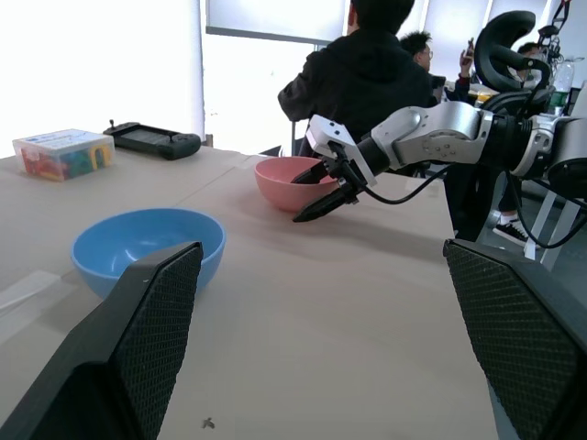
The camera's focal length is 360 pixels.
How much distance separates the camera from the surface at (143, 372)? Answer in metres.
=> 0.065 metres
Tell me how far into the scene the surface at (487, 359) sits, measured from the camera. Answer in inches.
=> 3.2 inches
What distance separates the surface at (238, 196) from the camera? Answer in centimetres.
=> 56.6 centimetres
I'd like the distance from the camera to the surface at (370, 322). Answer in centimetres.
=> 32.1 centimetres
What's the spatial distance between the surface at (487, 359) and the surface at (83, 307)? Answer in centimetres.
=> 33.9 centimetres
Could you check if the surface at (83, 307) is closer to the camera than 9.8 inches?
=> no
